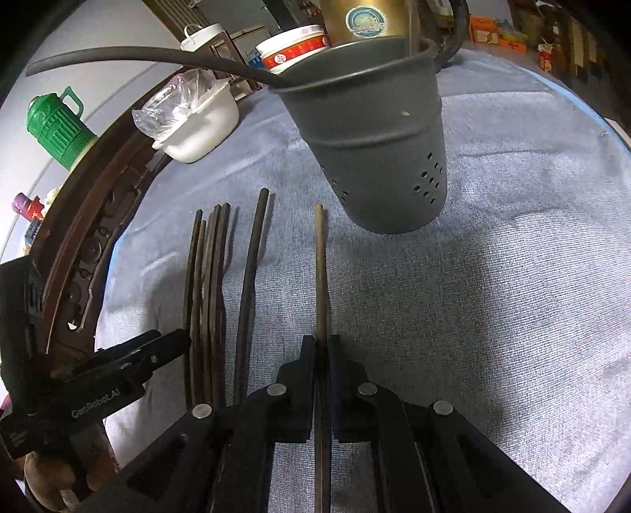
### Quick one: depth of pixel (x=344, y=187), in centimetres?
The camera is 12.3 centimetres from pixel (x=344, y=187).

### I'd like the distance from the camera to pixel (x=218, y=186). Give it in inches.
I'd say 10.5 inches.

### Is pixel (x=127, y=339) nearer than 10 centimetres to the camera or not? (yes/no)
No.

